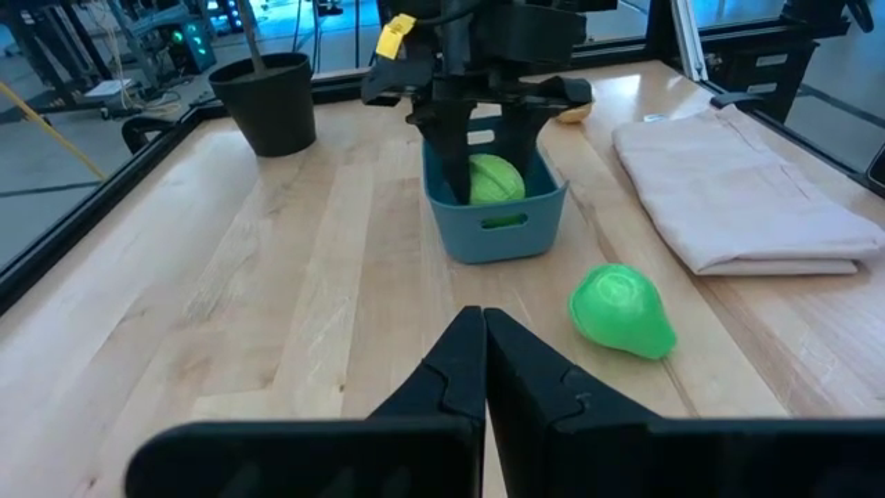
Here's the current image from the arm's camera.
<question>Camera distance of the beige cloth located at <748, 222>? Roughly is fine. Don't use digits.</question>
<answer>Thirty-three centimetres</answer>
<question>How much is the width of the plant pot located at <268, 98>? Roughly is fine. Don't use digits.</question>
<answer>Ten centimetres</answer>
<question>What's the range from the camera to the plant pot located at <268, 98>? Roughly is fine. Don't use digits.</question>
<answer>Fifty-one centimetres</answer>
